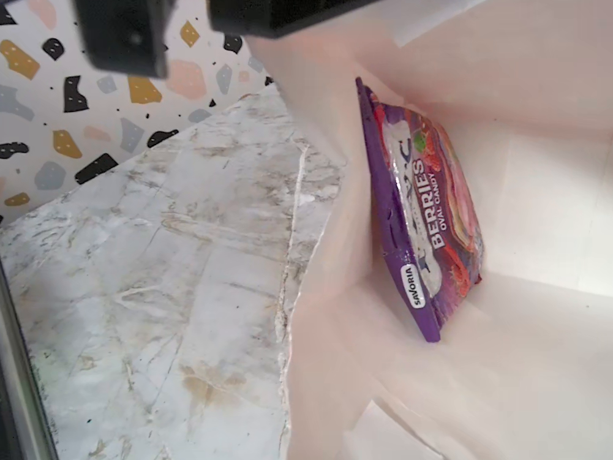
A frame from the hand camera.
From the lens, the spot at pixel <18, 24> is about 20.9 inches away.
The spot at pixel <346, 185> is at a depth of 7.1 inches.
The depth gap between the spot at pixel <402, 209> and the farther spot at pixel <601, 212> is 1.8 inches.
